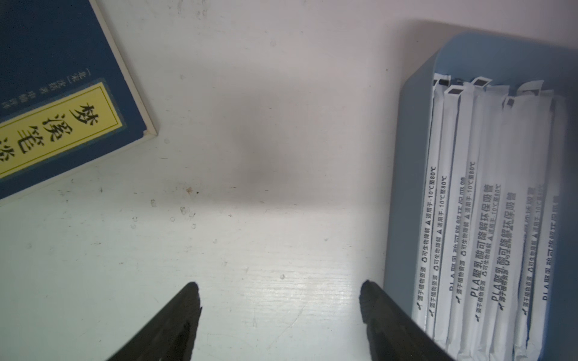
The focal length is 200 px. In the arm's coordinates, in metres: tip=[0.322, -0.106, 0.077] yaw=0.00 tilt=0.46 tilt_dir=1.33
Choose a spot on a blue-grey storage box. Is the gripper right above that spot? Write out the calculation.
Blue-grey storage box: pixel (512, 62)
Spot straight below the gripper: (276, 242)
Error right in the image ~ 0.179 m
Error up in the image ~ 0.131 m
Image right, in the arm's axes = (cos(yaw), sin(yaw)) = (cos(0.00), sin(0.00)) = (1.000, 0.000)
Image up, in the arm's axes = (-sin(yaw), cos(yaw)) = (0.000, 1.000)
Move = error right * image right + error up * image up = 0.179 * (1.000, 0.000) + 0.131 * (0.000, 1.000) = (0.179, 0.131) m
Target = tip + move = (0.322, -0.106) + (0.179, 0.131) = (0.501, 0.025) m
Distance to move = sqrt(0.179**2 + 0.131**2) = 0.222 m
Lined up (within 0.02 m)? 0.222 >= 0.02, so no
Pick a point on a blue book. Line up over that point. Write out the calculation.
Blue book: pixel (73, 112)
Spot straight below the gripper: (276, 242)
Error right in the image ~ -0.136 m
Error up in the image ~ 0.092 m
Image right, in the arm's axes = (cos(yaw), sin(yaw)) = (cos(0.00), sin(0.00)) = (1.000, 0.000)
Image up, in the arm's axes = (-sin(yaw), cos(yaw)) = (0.000, 1.000)
Move = error right * image right + error up * image up = -0.136 * (1.000, 0.000) + 0.092 * (0.000, 1.000) = (-0.136, 0.092) m
Target = tip + move = (0.322, -0.106) + (-0.136, 0.092) = (0.186, -0.014) m
Distance to move = sqrt((-0.136)**2 + 0.092**2) = 0.164 m
Already lined up (within 0.02 m)? 0.164 >= 0.02, so no
